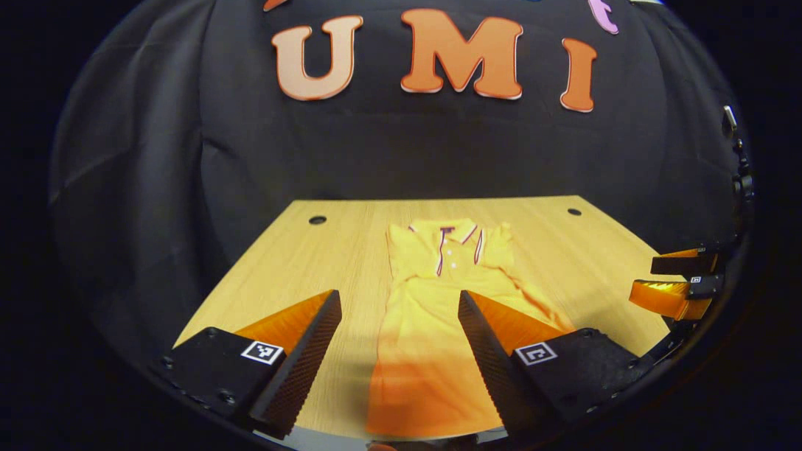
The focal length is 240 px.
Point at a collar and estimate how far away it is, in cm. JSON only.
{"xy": [464, 226], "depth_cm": 58.7}
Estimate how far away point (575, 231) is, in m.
0.504
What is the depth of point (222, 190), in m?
0.711
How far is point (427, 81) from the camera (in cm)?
61.3
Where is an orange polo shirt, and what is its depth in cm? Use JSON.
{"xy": [450, 256], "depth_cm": 48.4}
